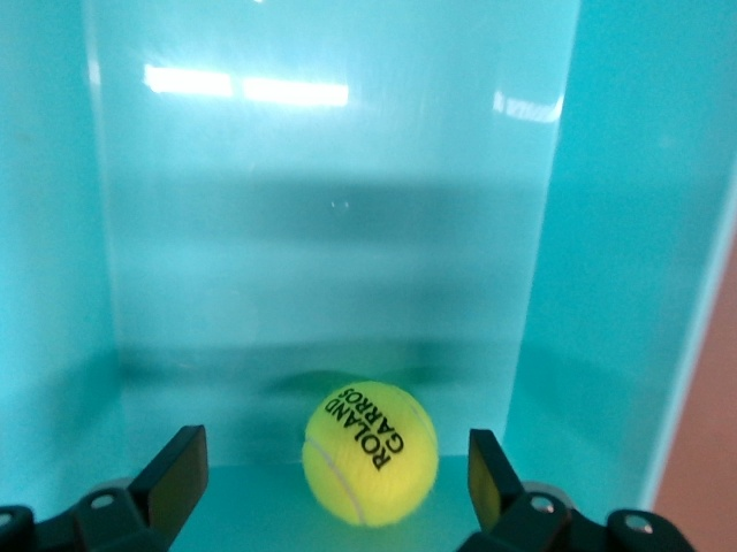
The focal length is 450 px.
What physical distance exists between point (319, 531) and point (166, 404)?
0.104 m

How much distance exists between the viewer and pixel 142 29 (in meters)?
0.187

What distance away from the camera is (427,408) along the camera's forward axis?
0.872 ft

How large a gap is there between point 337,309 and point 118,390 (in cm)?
12.0

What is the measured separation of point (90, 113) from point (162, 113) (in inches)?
1.13

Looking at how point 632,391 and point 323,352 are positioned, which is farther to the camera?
point 323,352

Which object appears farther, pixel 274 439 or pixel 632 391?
pixel 274 439

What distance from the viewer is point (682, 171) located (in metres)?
0.167

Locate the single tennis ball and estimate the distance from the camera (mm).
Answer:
(369,454), 189 mm

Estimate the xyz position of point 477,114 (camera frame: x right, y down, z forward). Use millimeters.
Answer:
(53, -81, 221)

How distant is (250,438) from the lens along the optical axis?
0.827 feet

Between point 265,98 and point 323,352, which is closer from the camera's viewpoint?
point 265,98

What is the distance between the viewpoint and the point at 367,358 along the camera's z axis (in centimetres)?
24.9

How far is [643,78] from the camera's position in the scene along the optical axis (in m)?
0.183

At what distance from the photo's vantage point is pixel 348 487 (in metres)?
0.189

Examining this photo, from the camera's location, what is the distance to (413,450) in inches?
7.63

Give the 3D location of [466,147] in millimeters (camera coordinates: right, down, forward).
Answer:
(48, -66, 225)

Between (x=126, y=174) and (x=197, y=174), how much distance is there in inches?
1.23
